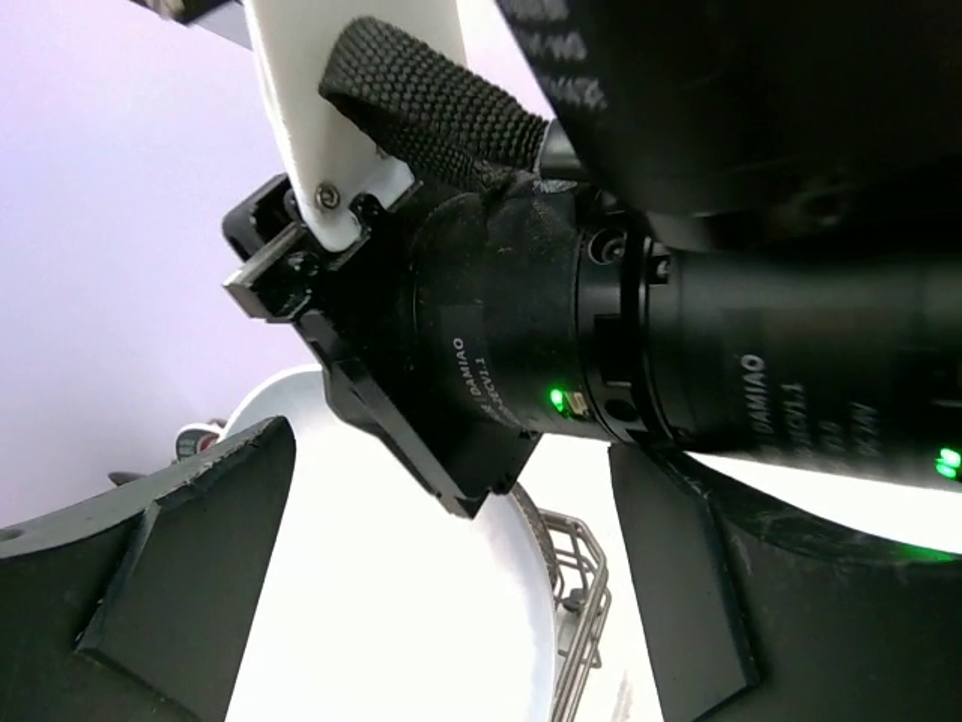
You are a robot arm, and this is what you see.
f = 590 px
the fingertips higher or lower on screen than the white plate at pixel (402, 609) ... higher
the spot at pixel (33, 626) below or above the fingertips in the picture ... below
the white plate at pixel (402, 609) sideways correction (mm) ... left: 25
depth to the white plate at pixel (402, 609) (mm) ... 266
